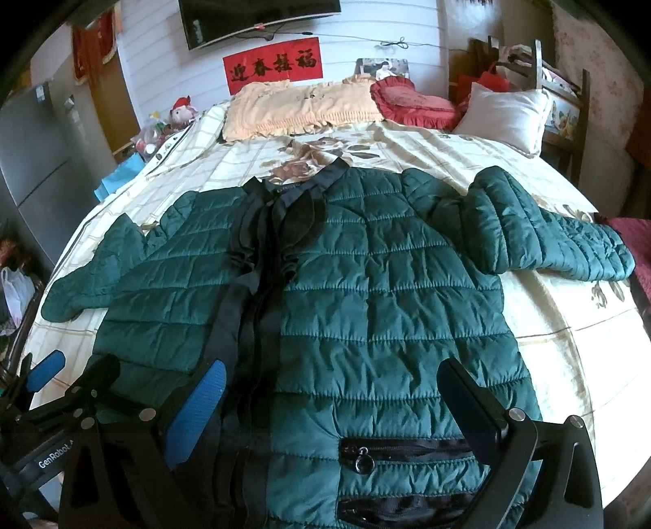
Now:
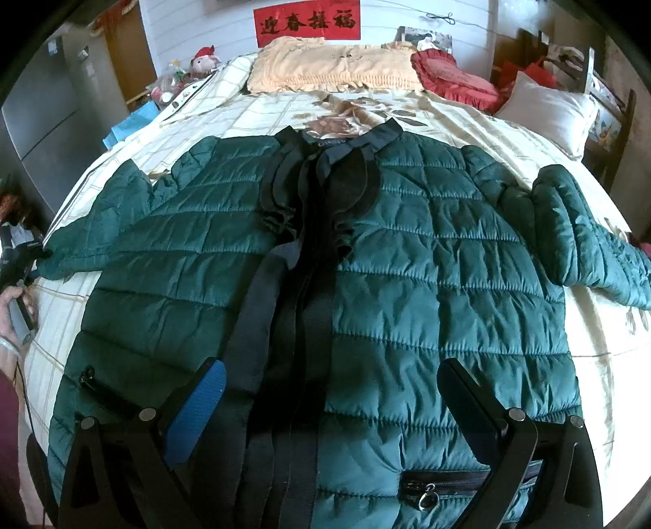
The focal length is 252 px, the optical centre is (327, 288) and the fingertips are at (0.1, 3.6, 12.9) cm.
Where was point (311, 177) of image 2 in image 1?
[268, 220]
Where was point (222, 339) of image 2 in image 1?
[202, 347]
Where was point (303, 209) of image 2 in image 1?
[260, 247]
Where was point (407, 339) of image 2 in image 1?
[338, 334]
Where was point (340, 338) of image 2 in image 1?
[286, 338]
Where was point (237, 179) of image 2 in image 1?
[212, 227]
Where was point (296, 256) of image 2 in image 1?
[256, 283]
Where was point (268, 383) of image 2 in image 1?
[238, 376]
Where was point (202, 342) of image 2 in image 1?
[189, 350]
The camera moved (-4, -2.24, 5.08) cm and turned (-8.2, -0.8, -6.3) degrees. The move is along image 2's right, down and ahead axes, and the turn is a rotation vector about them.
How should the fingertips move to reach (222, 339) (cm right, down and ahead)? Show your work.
In image 1: (202, 347)
Lens distortion: significant, but it mostly cancels in the depth
Without the rotation = (202, 347) rotated by (8.2, 0.8, 6.3) degrees = (205, 296)
Disparity in y = 296 - 339 = -43 px
Pixels from centre = 296 - 288 = 8 px
Depth = (focal length * move down - pixels from centre * move ahead) / disparity = (252 * (-2.24) - 8 * 5.08) / (-43) = (-564.48 - 40.64) / (-43) = -605.12 / (-43) = 14.1 cm
Right of the camera ~ -6.4 cm
Down from the camera ~ 3.1 cm
From the fingertips = (right, down, depth) - fingertips = (-6.4, 3.1, 14.1) - (0.1, 3.6, 12.9) = (-6.5, -0.5, 1.2) cm
If I closed now, would that point be between the fingertips? no
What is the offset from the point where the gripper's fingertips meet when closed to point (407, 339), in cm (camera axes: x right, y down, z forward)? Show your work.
In image 1: (338, 334)
Lens distortion: small
Without the rotation = (338, 334) rotated by (8.2, 0.8, 6.3) degrees = (338, 299)
Disparity in x = 338 - 407 = -69 px
Pixels from centre = 338 - 327 = 11 px
Depth = (focal length * move right - pixels from centre * move ahead) / disparity = (252 * (-4) - 11 * 5.08) / (-69) = (-1008 - 55.88) / (-69) = -1063.88 / (-69) = 15.4 cm
Right of the camera ~ 5.1 cm
Down from the camera ~ 3.3 cm
From the fingertips = (right, down, depth) - fingertips = (5.1, 3.3, 15.4) - (0.1, 3.6, 12.9) = (5.0, -0.3, 2.5) cm
If I closed now, would that point be between the fingertips? no
